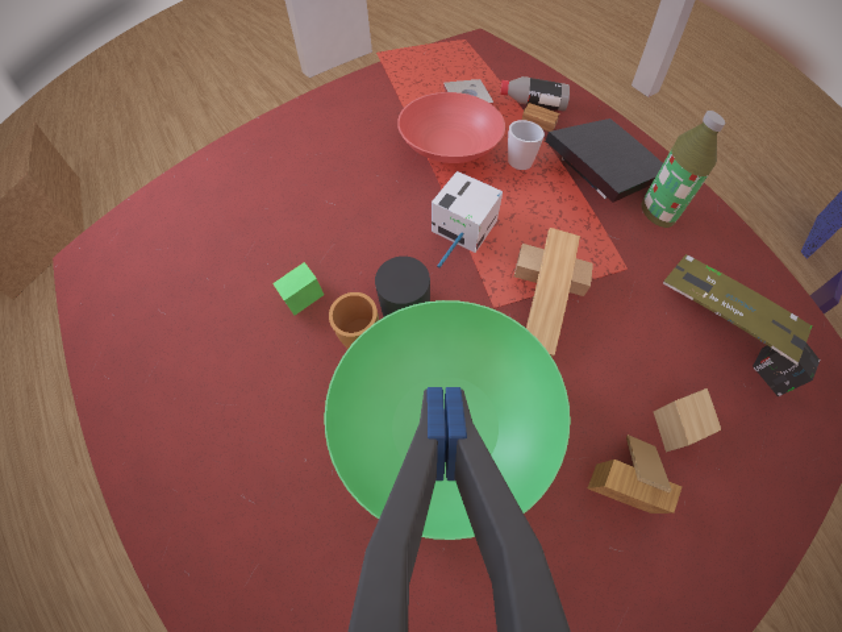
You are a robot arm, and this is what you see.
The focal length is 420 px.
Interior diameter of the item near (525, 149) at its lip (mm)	49
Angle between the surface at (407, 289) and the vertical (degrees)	90
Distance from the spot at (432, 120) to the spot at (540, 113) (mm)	197
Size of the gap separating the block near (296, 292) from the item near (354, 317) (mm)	52
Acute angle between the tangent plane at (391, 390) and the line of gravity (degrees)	57
